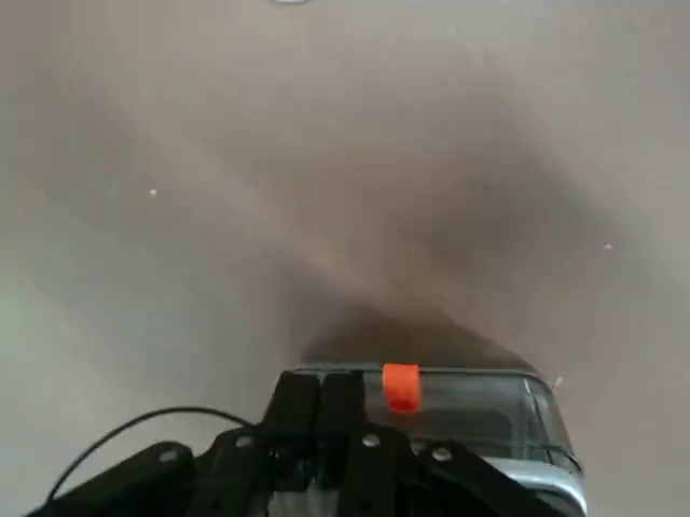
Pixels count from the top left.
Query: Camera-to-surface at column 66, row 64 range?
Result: 167 mm
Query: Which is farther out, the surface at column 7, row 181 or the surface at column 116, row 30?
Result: The surface at column 7, row 181
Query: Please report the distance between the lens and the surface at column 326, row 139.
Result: 161 mm
